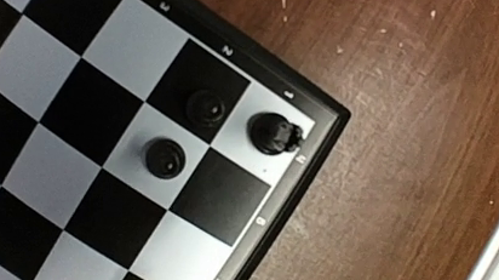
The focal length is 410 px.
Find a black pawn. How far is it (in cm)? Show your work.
Location: (164, 156)
Edges: (165, 138), (165, 178)
Size in the image = 178 − 138 = 40 px
Physical size ≈ 1.6 cm
Distance from the camera = focal length × physical size ÷ size in the image = 410 × 1.6 ÷ 40 = 16.4 cm
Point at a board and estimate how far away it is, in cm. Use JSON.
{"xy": [24, 57], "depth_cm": 14.8}
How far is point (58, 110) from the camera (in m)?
0.150
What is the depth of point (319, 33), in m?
0.194
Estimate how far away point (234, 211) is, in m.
0.165
